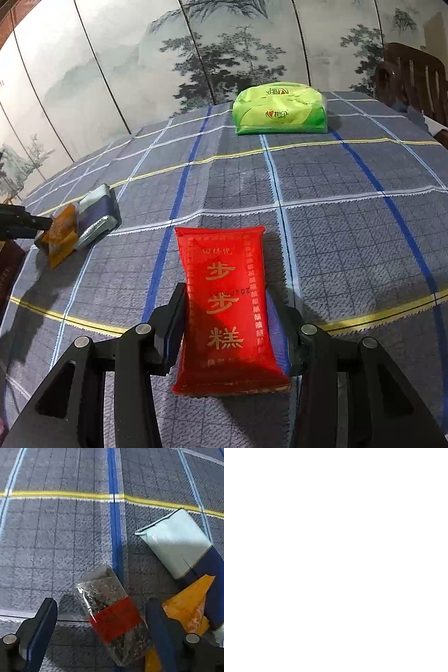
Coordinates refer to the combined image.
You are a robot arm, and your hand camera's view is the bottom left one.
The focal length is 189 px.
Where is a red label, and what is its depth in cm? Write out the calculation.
Location: (113, 618)
Endpoints: (96, 632), (137, 607)
Size in the image = √((137 - 96)² + (632 - 607)²) = 48 px
Actual size ≈ 2.7 cm
Distance = focal length · actual size / size in the image = 189 · 2.7 / 48 = 10.6 cm
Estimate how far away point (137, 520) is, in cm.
17.0
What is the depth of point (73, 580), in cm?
14.4
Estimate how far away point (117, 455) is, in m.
0.198
